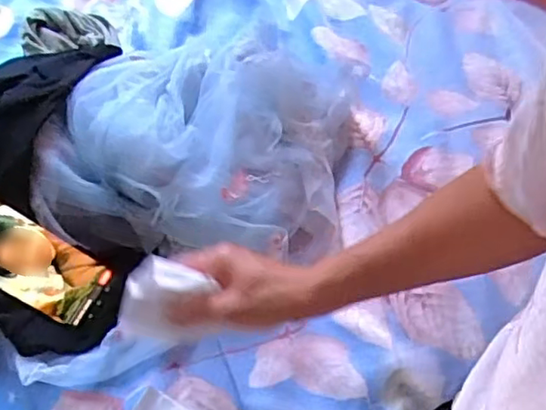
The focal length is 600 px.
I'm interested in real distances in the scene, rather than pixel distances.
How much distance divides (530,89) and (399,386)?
42.9 cm

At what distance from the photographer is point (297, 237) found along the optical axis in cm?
64.6

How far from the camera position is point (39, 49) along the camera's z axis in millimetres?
757

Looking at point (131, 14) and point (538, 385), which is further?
point (131, 14)

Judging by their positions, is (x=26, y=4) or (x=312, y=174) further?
(x=26, y=4)

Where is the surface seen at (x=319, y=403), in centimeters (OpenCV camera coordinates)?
(4.6, 19.6, 59.6)

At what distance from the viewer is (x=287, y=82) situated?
0.70 metres

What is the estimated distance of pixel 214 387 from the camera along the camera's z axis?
0.60 m

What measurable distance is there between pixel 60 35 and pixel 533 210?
24.23 inches

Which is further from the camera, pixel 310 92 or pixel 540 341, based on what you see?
pixel 310 92

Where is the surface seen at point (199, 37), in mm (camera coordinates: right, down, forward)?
(-99, -226, 816)

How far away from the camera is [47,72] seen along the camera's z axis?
65.2cm

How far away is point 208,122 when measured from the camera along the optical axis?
644 millimetres

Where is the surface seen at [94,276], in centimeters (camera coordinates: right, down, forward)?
(-18.8, 7.5, 63.2)

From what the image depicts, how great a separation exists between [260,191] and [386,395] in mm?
242

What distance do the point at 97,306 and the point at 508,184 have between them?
0.43m

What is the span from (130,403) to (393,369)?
265 millimetres

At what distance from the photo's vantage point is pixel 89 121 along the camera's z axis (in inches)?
24.01

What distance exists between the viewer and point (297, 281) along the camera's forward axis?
0.50 meters

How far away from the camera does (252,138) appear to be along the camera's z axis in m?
0.64

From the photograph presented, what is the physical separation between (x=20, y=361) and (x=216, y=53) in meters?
0.40

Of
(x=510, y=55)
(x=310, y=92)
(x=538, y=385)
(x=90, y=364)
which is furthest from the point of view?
(x=510, y=55)

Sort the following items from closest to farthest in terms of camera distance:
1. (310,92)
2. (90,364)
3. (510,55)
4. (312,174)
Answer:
(90,364)
(312,174)
(310,92)
(510,55)
